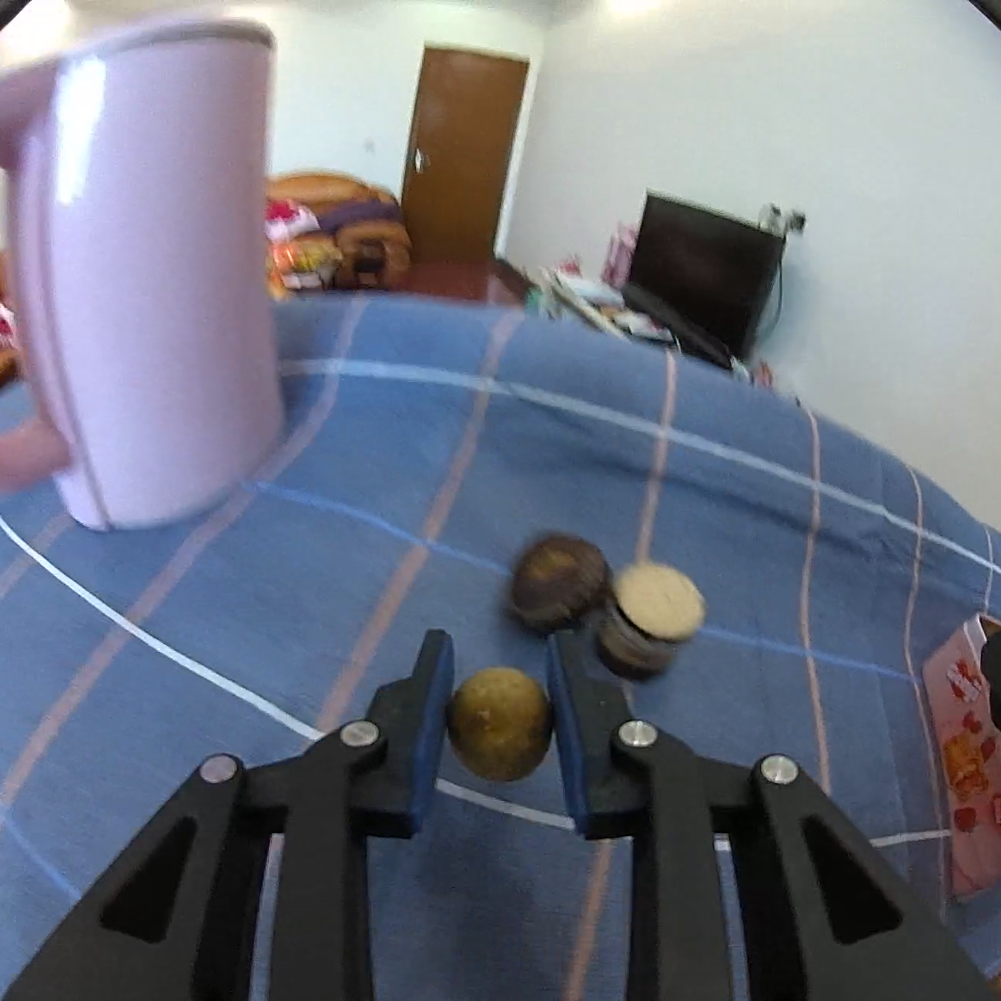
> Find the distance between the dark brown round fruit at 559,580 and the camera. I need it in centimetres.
Approximately 16.0cm.
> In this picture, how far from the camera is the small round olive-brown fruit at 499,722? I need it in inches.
The camera is 3.7in from the small round olive-brown fruit at 499,722.
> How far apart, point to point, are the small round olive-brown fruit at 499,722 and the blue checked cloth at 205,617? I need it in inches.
Straight line: 4.6in.
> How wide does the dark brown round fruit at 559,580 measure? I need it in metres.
roughly 0.040m
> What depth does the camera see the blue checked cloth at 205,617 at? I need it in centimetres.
14.4cm or so.
